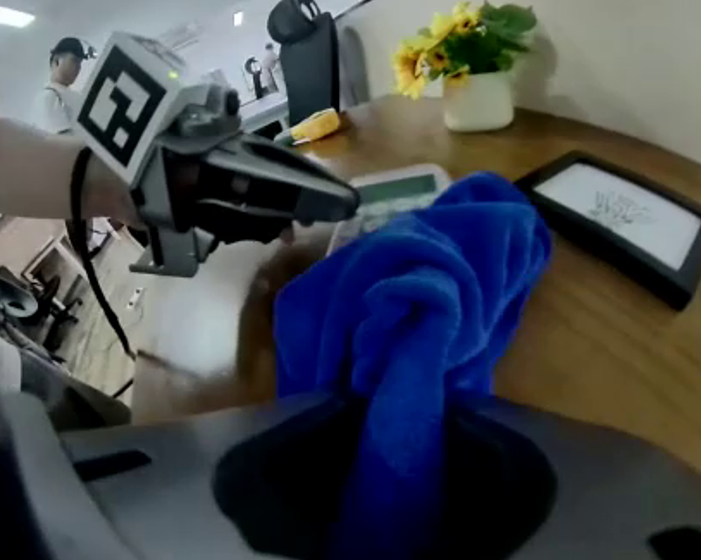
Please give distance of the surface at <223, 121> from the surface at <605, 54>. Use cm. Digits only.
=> 43.0
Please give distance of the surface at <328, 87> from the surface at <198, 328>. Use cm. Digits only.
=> 79.0
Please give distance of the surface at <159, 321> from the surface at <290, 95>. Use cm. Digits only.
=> 111.6
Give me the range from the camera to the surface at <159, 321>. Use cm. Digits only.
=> 24.9
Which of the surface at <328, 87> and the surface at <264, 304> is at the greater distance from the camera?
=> surface at <328, 87>
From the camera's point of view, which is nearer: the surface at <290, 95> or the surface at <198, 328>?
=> surface at <198, 328>
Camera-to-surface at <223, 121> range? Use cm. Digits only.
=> 15.8
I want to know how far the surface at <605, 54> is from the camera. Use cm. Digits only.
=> 15.3
